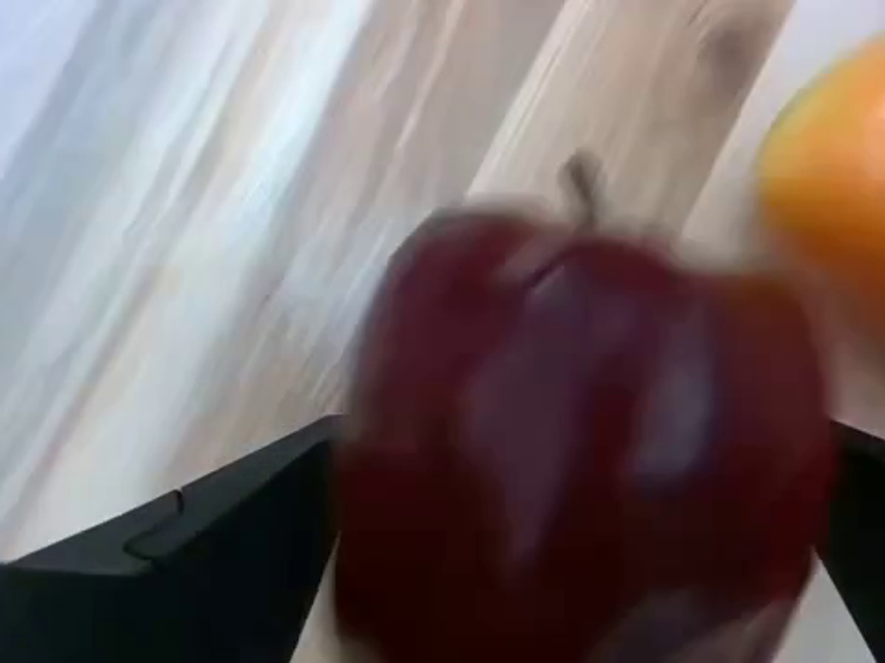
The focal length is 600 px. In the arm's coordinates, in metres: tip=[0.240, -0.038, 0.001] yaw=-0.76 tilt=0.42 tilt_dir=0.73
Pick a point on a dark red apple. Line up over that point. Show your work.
Dark red apple: pixel (589, 433)
Where the gripper would land: (566, 441)
Gap right in the image ≈ -0.001 m
Gap up in the image ≈ 0.004 m
Image right, in the arm's axes = (cos(yaw), sin(yaw)) = (cos(-0.76), sin(-0.76)) = (0.725, -0.689)
Image up, in the arm's axes = (-sin(yaw), cos(yaw)) = (0.689, 0.725)
Move = gap right · image right + gap up · image up = -0.001 · (0.725, -0.689) + 0.004 · (0.689, 0.725) = (0.002, 0.004) m
Target = tip + move = (0.240, -0.038) + (0.002, 0.004) = (0.242, -0.034) m
Length of the move = √(0.002² + 0.004²) = 0.004 m
Lined up before the move (within 0.02 m)? 0.004 < 0.02, so yes
